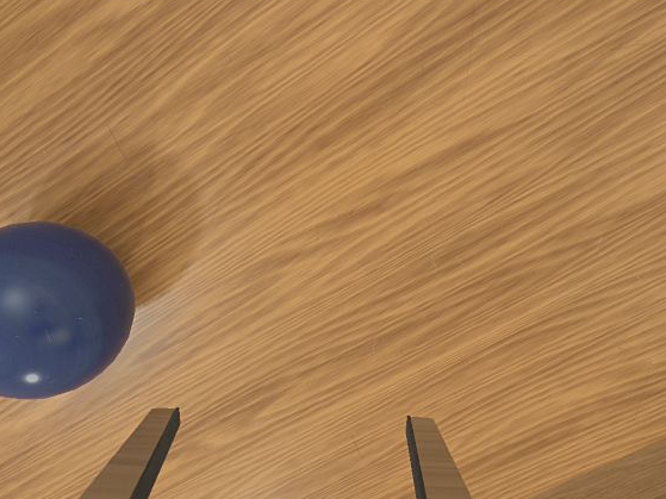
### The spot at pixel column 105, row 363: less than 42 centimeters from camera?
yes

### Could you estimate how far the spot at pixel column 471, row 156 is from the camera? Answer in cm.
It's about 21.3 centimeters away.

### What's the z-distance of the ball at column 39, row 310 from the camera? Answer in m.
The camera is 0.174 meters from the ball at column 39, row 310.

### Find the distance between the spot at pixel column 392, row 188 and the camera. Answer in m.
The spot at pixel column 392, row 188 sits about 0.218 meters away.

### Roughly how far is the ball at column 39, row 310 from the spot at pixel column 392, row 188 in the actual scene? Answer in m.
Roughly 0.136 meters.

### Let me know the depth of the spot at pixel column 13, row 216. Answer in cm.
Roughly 22.5 centimeters from the viewpoint.

